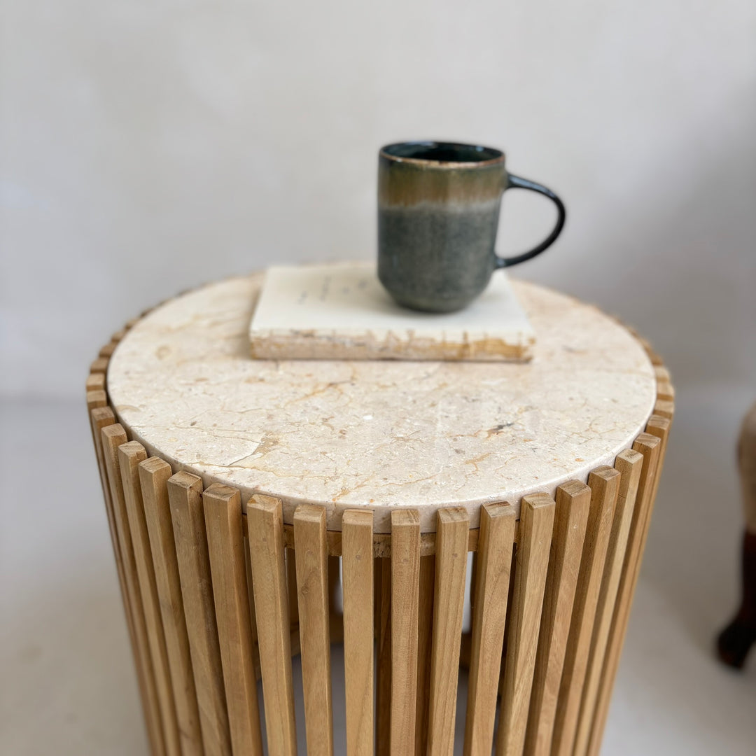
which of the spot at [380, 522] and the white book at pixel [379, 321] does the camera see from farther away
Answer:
The white book at pixel [379, 321]
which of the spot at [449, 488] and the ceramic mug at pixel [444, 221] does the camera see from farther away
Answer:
The ceramic mug at pixel [444, 221]
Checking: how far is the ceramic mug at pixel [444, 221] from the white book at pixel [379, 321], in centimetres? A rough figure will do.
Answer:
8 centimetres
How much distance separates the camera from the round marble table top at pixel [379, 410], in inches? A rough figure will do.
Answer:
27 inches
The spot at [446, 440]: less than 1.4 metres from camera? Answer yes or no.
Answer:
Yes
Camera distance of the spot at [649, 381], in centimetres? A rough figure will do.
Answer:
73 centimetres
